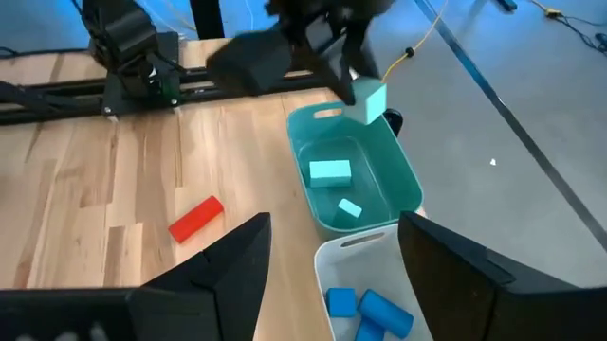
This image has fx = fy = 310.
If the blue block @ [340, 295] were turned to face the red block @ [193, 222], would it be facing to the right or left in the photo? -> left
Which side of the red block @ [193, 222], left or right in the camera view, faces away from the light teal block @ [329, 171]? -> left
